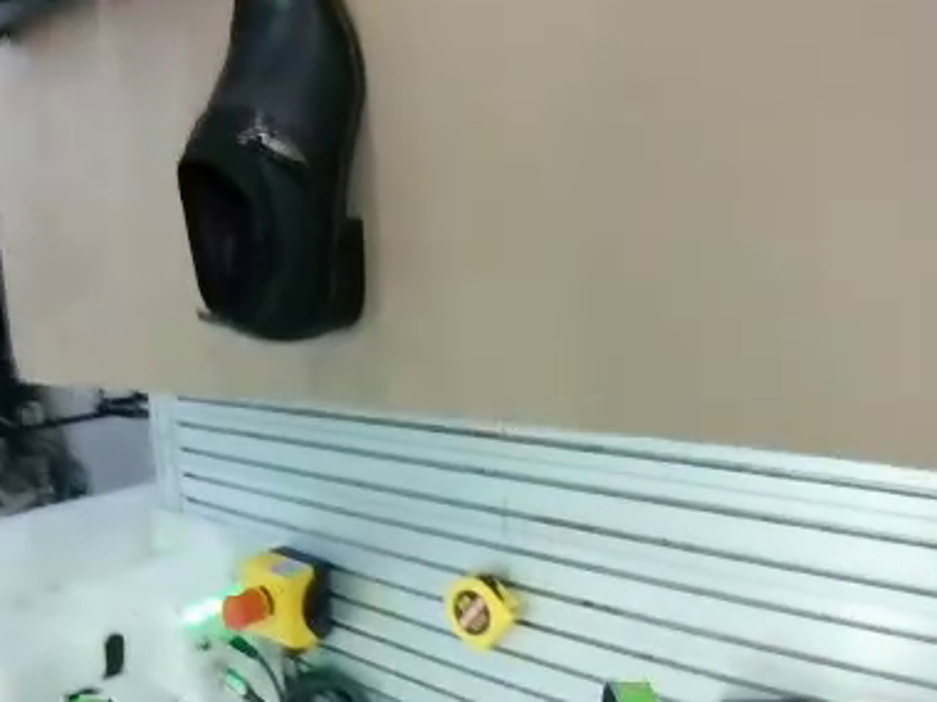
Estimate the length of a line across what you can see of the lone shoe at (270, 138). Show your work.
Real size ≈ 10.4 cm
Endpoints: (189, 138), (357, 138)
Size in the image = 357 - 189 = 168 px
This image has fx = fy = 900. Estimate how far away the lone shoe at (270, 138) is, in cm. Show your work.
Distance = focal length · real size / size in the image = 900 · 10.4 / 168 = 55.7 cm
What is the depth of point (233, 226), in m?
0.536
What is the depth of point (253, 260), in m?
0.533
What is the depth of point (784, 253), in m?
0.376
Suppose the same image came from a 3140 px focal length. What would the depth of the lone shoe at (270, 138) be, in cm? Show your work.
Distance = focal length · real size / size in the image = 3140 · 10.4 / 168 = 194.4 cm
